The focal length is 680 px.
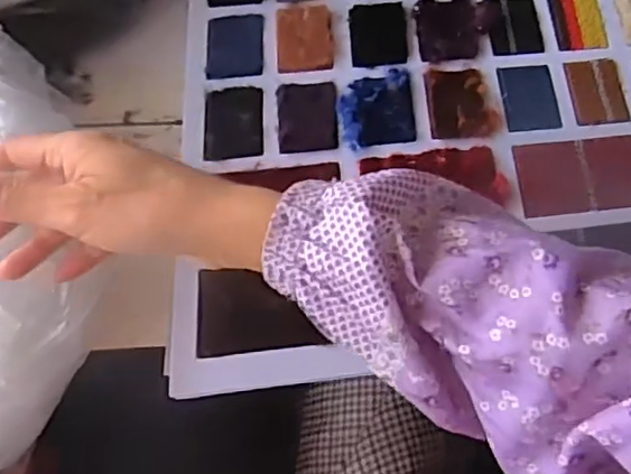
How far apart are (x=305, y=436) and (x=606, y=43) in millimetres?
395

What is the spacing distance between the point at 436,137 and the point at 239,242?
0.202 metres

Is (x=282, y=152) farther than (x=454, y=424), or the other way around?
(x=282, y=152)

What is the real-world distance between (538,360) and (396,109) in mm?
246

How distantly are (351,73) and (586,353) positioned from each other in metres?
0.289

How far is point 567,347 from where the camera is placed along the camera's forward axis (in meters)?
0.258

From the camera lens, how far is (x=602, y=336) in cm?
25.5

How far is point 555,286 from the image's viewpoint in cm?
26.4

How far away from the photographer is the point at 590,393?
27.0 cm

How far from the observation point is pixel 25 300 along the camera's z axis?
0.403 meters

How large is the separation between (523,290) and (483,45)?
0.269 metres

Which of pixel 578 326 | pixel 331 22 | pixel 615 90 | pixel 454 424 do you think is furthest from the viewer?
pixel 331 22

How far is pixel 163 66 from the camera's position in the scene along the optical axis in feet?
1.808

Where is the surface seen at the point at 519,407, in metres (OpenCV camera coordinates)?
(0.084, 0.070, 0.277)

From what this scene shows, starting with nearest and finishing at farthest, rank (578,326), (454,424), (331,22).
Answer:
(578,326), (454,424), (331,22)

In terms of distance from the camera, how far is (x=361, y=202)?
27.7cm

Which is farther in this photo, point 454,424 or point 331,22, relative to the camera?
point 331,22

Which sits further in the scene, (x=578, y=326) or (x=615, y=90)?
(x=615, y=90)

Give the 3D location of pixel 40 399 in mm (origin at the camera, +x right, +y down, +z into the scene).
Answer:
(-142, 84, 412)

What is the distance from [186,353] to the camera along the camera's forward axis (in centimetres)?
42.8

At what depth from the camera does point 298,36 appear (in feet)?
1.622

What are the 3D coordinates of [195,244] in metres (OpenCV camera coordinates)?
(-0.049, 0.002, 0.307)

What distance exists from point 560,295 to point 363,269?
79 millimetres
